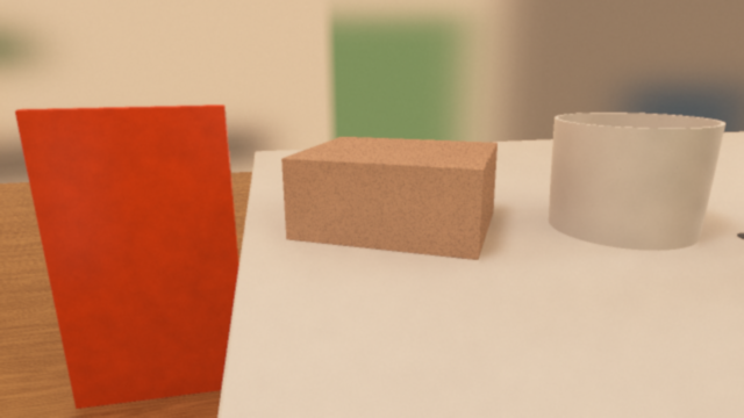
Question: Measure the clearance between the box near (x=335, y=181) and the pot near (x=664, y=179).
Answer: 5.6 cm

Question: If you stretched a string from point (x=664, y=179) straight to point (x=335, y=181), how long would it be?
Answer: 28.4 cm

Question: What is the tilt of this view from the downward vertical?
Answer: 74°

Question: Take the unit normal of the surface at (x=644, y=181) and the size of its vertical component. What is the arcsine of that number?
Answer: 2°

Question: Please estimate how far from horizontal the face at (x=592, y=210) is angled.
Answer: 88°

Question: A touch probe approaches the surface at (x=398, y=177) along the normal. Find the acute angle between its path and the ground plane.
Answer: 0°

